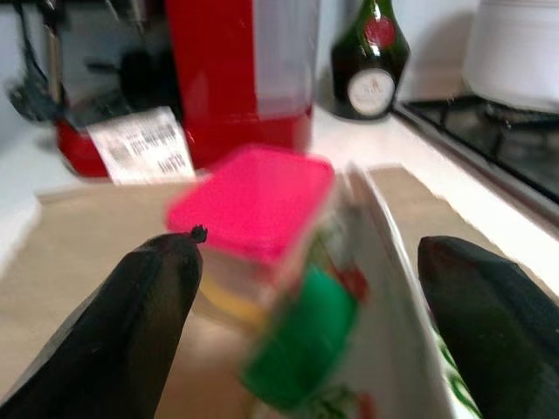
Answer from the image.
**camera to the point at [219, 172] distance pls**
Estimated at 22.7 cm.

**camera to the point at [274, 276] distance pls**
Estimated at 16.2 cm.

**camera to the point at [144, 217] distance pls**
Estimated at 27.3 cm.

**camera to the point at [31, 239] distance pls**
Estimated at 25.8 cm.

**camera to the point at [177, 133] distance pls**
Estimated at 31.0 cm.

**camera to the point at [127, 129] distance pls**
Estimated at 30.8 cm.

